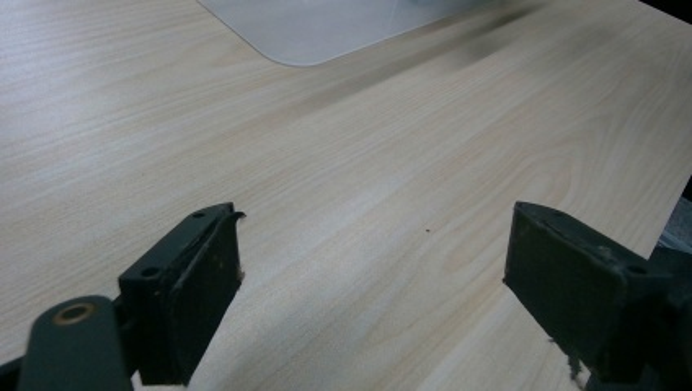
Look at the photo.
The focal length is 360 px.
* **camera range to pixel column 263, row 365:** 122 millimeters
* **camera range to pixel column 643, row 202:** 217 millimeters
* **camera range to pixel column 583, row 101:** 279 millimeters
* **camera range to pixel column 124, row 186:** 154 millimeters
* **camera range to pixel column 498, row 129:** 233 millimeters
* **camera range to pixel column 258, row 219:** 157 millimeters
